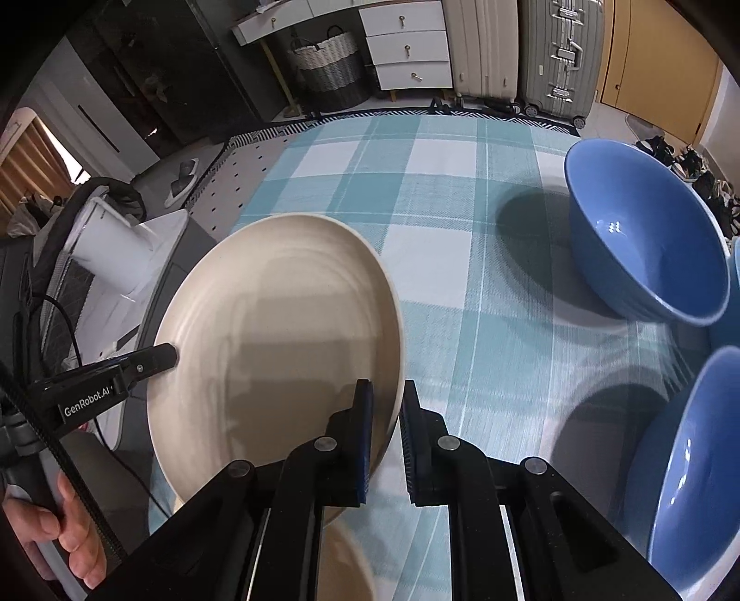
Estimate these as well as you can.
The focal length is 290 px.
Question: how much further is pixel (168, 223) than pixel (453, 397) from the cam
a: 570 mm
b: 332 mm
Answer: b

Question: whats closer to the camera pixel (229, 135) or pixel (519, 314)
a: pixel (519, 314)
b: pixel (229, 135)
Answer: a

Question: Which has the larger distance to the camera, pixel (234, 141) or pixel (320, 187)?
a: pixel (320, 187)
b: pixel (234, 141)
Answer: b

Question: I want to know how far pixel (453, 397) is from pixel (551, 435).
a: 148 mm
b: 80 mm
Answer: b

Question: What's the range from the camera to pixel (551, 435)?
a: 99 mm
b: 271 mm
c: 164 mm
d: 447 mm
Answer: c

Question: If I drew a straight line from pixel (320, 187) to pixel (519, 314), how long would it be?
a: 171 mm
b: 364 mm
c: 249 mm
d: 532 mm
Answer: c

